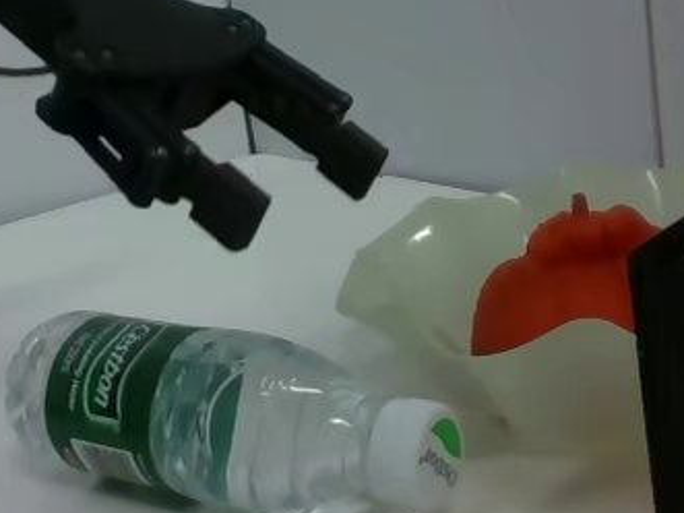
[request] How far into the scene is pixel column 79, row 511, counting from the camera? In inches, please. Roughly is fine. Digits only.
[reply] 18
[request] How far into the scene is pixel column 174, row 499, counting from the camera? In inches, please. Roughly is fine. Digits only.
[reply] 18
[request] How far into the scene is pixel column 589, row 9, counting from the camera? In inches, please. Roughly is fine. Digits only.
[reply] 27
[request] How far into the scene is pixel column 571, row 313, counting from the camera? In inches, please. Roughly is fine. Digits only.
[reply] 18
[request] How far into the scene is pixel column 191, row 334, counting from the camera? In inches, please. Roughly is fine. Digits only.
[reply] 18
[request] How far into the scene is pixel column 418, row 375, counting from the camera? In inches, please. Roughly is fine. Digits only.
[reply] 21
